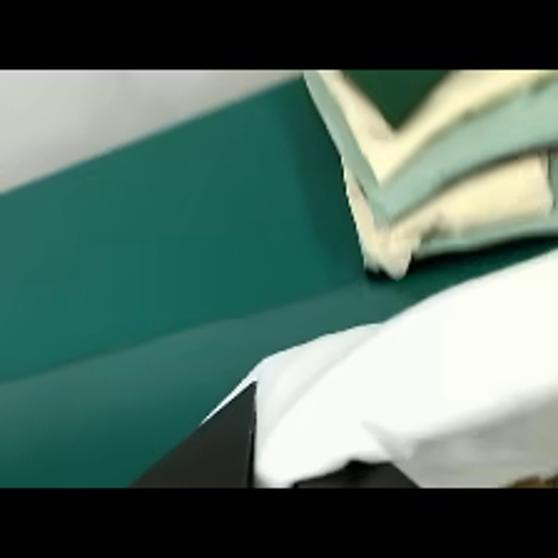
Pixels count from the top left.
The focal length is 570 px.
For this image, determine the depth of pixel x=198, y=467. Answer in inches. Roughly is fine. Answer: 4 inches
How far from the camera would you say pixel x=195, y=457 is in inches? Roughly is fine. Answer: 5 inches
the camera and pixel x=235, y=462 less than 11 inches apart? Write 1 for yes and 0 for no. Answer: 1
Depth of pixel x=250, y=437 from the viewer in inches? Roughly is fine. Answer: 5 inches
